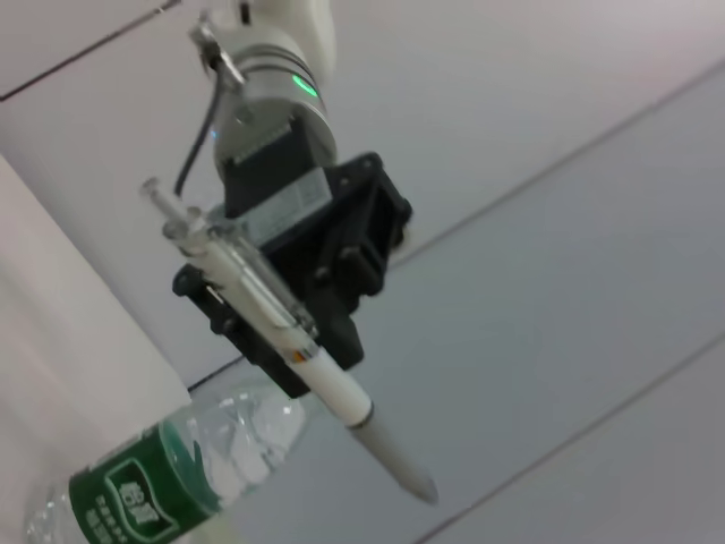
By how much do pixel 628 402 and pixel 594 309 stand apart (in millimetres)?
132

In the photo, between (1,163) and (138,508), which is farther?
(1,163)

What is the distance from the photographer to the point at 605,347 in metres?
0.673

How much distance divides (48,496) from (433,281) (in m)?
0.578

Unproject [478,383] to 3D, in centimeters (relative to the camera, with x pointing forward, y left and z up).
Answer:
(70.3, -11.1, -11.3)

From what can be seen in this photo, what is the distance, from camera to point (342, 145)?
0.848 metres

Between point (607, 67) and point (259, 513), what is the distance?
2.334 feet

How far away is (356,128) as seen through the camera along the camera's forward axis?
0.846m

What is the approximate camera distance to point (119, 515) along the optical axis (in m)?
0.347

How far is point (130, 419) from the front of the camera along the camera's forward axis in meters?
0.616

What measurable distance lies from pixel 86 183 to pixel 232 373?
298mm

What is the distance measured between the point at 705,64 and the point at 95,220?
83.9 centimetres

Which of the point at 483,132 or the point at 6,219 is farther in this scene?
the point at 483,132

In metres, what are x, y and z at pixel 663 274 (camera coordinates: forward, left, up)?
(0.719, -0.304, -0.001)

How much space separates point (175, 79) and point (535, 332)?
480 millimetres

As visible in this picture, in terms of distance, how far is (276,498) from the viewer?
69.5 cm

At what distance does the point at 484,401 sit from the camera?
0.680m

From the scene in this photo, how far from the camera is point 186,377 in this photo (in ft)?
2.962

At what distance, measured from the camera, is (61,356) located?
54.2 cm

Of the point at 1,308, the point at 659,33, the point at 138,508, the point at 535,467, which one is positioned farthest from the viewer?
the point at 659,33

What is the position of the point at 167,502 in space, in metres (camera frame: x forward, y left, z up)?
(0.350, 0.103, -0.116)

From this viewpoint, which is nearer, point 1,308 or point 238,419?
point 238,419

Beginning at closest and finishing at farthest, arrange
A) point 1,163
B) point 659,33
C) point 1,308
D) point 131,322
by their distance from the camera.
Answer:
point 1,308
point 1,163
point 131,322
point 659,33
